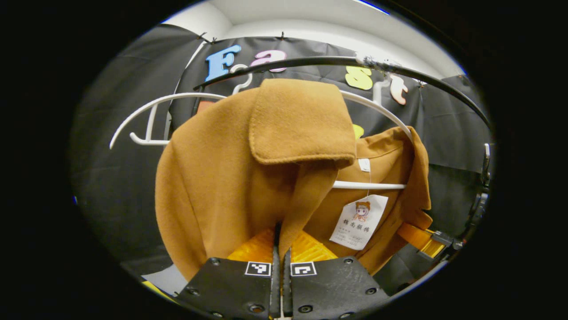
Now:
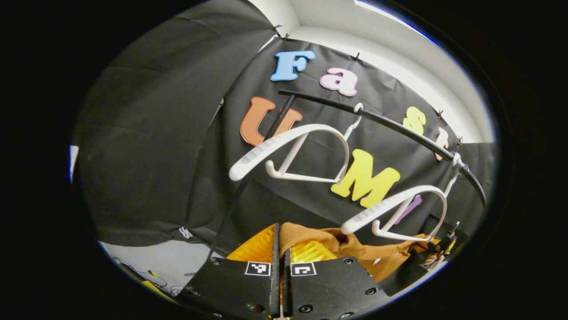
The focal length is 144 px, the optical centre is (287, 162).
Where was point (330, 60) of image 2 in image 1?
[256, 47]
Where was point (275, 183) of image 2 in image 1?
hidden
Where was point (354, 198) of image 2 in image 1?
hidden
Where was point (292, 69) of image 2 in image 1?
[222, 66]
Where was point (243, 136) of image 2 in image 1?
hidden
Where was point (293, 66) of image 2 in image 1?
[223, 63]
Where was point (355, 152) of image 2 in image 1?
hidden
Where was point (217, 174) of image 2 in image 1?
hidden
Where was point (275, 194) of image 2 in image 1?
hidden
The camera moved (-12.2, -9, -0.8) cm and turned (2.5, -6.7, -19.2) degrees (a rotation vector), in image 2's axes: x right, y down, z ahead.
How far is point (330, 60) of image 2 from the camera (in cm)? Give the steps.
Match in image 1: (256, 47)
Lens distortion: too large to triangulate
Depth ≈ 68.7 cm
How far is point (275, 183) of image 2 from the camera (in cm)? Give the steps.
Match in image 1: hidden, so can't triangulate
Depth ≈ 72.4 cm
